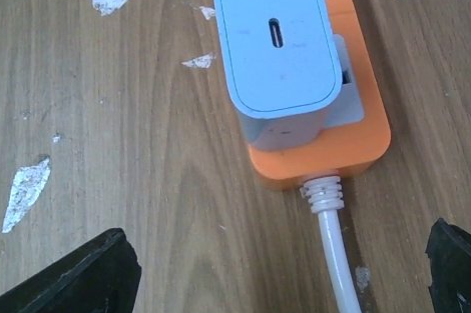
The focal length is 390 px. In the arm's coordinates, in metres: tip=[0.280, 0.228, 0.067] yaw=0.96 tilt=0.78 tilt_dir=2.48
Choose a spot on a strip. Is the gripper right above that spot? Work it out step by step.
Strip: pixel (345, 129)
Going straight down, the gripper lands at: (276, 247)
Error right in the picture ~ 0.022 m
Error up in the picture ~ 0.038 m
Picture right, in the arm's axes = (cos(yaw), sin(yaw)) = (cos(0.96), sin(0.96)) = (0.574, 0.819)
Picture up, in the arm's axes = (-sin(yaw), cos(yaw)) = (-0.819, 0.574)
Move = error right * picture right + error up * picture up = 0.022 * (0.574, 0.819) + 0.038 * (-0.819, 0.574) = (-0.018, 0.040) m
New position = tip + move = (0.280, 0.228) + (-0.018, 0.040) = (0.262, 0.268) m
Length of the move = sqrt((-0.018)**2 + 0.040**2) = 0.044 m
Lined up (within 0.02 m)? 0.044 >= 0.02, so no
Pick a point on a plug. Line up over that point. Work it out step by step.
Plug: pixel (278, 64)
Going straight down, the gripper lands at: (276, 247)
Error right in the picture ~ -0.001 m
Error up in the picture ~ 0.042 m
Picture right, in the arm's axes = (cos(yaw), sin(yaw)) = (cos(0.96), sin(0.96)) = (0.574, 0.819)
Picture up, in the arm's axes = (-sin(yaw), cos(yaw)) = (-0.819, 0.574)
Move = error right * picture right + error up * picture up = -0.001 * (0.574, 0.819) + 0.042 * (-0.819, 0.574) = (-0.035, 0.023) m
New position = tip + move = (0.280, 0.228) + (-0.035, 0.023) = (0.245, 0.251) m
Length of the move = sqrt((-0.035)**2 + 0.023**2) = 0.042 m
Lined up already (within 0.02 m)? 0.042 >= 0.02, so no
